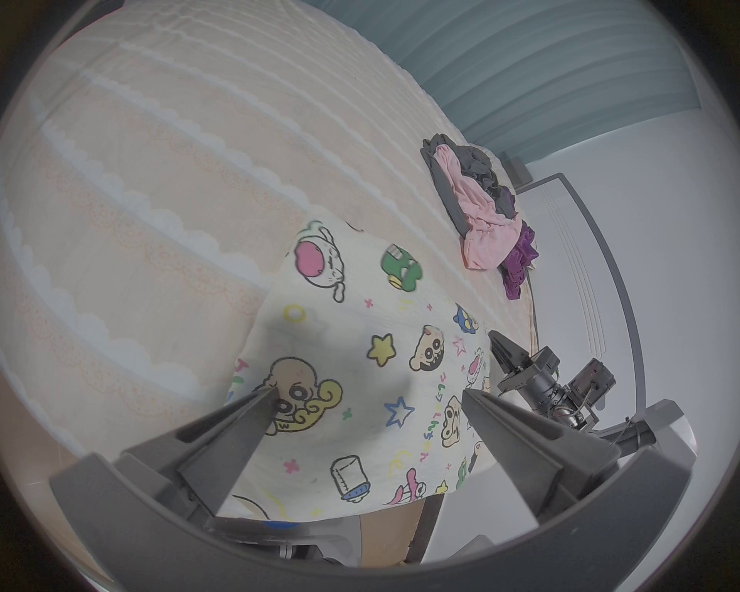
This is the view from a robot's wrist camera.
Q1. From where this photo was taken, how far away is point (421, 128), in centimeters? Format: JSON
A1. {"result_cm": 41.0}

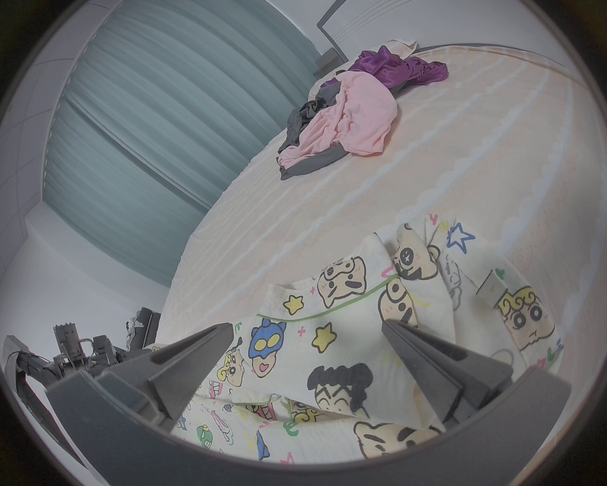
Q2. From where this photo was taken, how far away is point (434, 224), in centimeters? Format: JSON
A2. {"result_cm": 11.3}

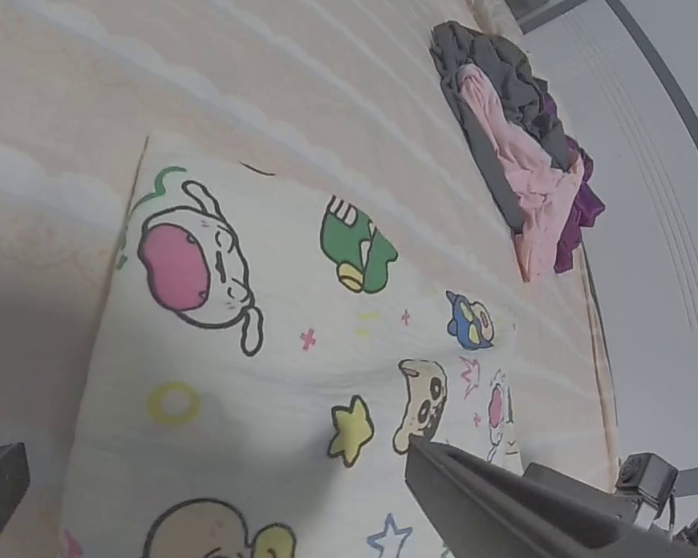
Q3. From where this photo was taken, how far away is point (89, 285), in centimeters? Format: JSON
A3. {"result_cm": 10.5}

